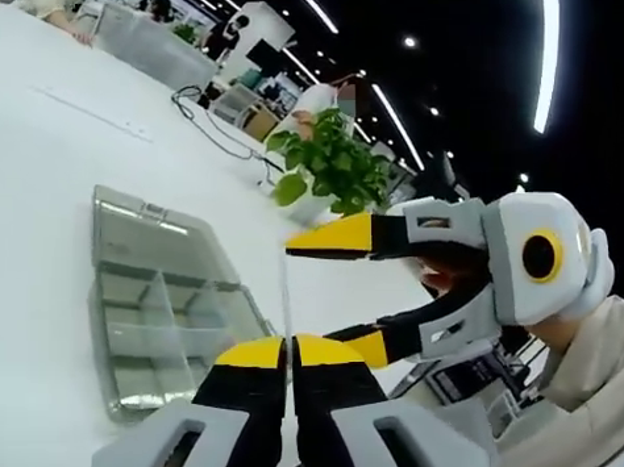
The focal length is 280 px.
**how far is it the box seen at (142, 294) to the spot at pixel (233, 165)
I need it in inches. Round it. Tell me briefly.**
Around 23 inches.

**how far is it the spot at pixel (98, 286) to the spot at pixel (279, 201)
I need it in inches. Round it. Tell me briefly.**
Around 22 inches.

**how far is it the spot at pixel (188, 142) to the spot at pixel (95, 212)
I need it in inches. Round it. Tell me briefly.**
Around 18 inches.

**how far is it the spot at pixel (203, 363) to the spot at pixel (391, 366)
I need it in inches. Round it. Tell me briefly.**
Around 16 inches.

